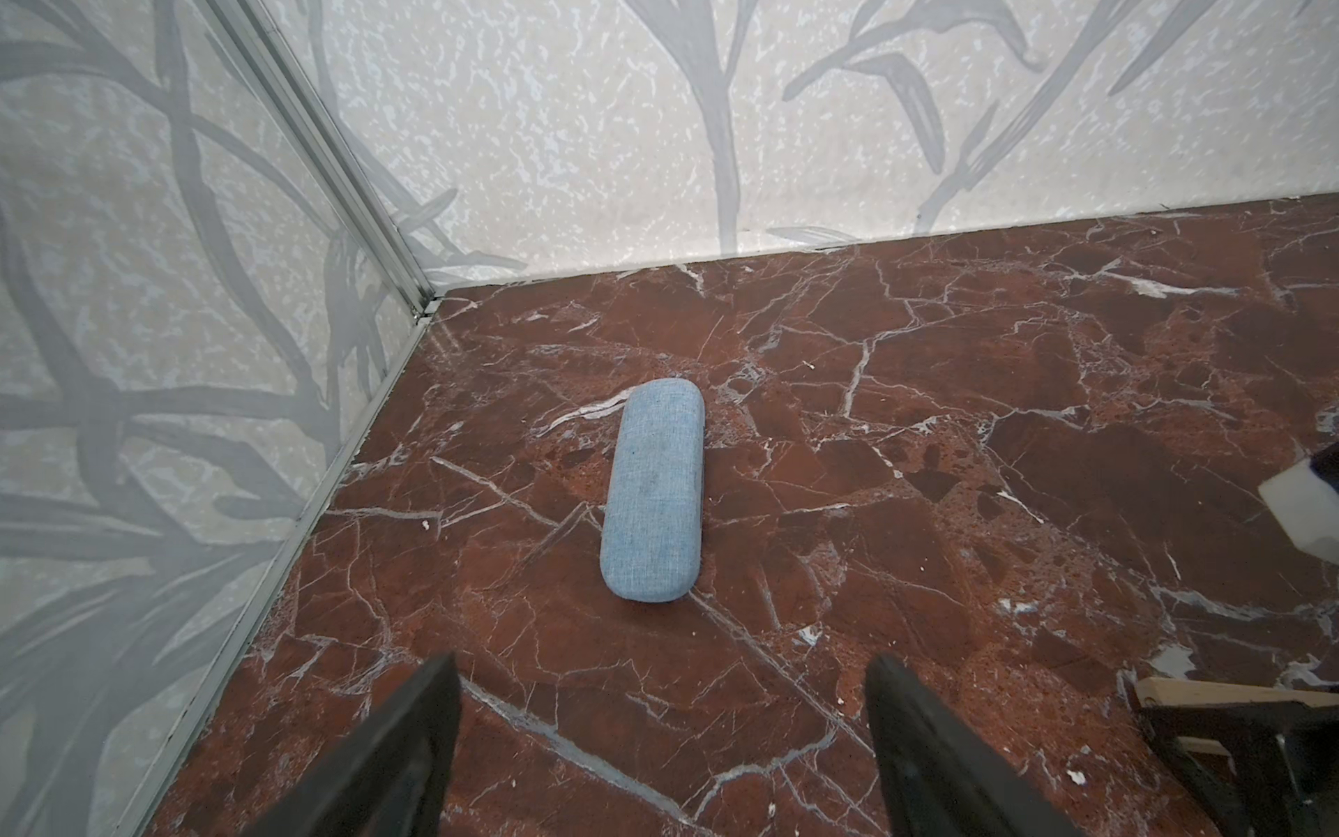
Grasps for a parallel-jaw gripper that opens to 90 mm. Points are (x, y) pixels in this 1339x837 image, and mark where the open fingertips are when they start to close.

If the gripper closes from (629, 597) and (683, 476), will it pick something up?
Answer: No

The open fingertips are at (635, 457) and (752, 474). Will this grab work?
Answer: No

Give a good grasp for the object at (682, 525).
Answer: [[606, 489], [720, 487]]

